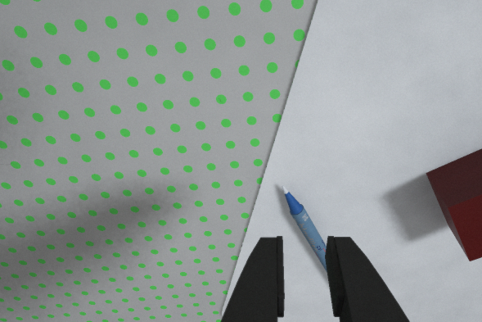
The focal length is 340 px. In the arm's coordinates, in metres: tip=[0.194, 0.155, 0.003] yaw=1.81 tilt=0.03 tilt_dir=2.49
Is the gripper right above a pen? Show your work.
Pen: pixel (306, 226)
Where the gripper would land: (289, 125)
Gap right in the picture ≈ 0.014 m
Gap up in the picture ≈ -0.078 m
Picture right, in the arm's axes = (cos(yaw), sin(yaw)) = (cos(1.81), sin(1.81)) = (-0.237, 0.972)
Picture up, in the arm's axes = (-sin(yaw), cos(yaw)) = (-0.972, -0.237)
Move = gap right × picture right + gap up × picture up = 0.014 × (-0.237, 0.972) + (-0.078) × (-0.972, -0.237) = (0.072, 0.032) m
Goal = tip + move = (0.194, 0.155) + (0.072, 0.032) = (0.266, 0.187) m
Length of the move = √(0.072² + 0.032²) = 0.079 m
Lined up (within 0.02 m)? 0.079 ≥ 0.02, so no
